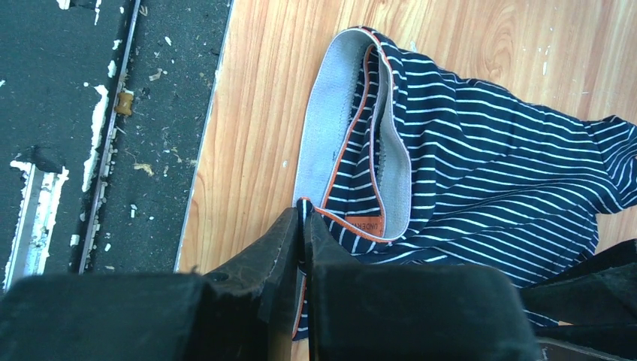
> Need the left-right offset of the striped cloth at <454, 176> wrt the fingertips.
8.8 centimetres to the right
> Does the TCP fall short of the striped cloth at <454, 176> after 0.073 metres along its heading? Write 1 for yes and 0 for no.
0
